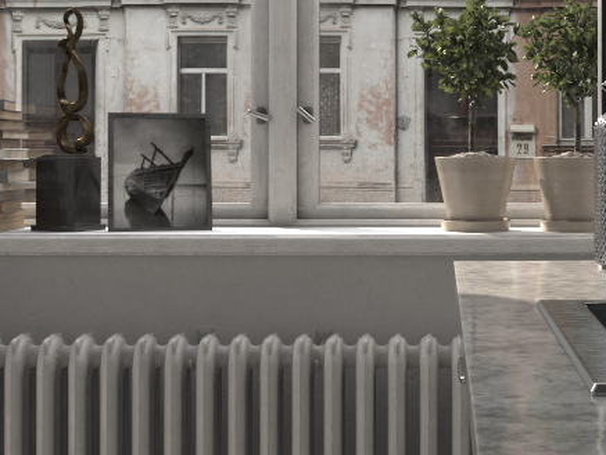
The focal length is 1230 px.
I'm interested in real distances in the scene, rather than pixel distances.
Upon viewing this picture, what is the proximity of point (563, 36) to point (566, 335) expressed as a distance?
1.63m

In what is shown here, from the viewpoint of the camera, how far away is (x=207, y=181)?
275 cm

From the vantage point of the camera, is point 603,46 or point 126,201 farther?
point 126,201

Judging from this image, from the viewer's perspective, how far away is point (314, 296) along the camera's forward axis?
2639mm

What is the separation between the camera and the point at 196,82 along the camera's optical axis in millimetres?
2876

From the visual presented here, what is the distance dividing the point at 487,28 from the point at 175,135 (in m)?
0.73

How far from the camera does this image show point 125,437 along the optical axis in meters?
2.61

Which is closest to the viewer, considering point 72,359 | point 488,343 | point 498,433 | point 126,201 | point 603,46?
point 498,433

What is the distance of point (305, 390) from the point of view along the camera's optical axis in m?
2.47

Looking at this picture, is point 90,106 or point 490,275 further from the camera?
point 90,106

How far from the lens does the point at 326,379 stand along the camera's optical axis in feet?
8.08

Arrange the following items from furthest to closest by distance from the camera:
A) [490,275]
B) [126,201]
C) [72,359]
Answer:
[126,201] → [72,359] → [490,275]

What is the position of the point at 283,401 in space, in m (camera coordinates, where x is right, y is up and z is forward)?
(-0.04, -0.37, 2.66)

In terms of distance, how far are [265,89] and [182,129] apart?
0.22 m

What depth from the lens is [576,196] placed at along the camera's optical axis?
256 centimetres

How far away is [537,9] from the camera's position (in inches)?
109

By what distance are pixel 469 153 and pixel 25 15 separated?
1089mm

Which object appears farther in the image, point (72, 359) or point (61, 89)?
point (61, 89)

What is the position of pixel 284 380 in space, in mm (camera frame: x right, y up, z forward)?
(-35, -323, 2656)

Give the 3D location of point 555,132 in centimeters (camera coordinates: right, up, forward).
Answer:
(58, 22, 279)

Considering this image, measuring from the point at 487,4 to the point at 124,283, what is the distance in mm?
977

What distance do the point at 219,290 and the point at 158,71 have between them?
567mm

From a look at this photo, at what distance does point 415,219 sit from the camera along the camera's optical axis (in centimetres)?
280
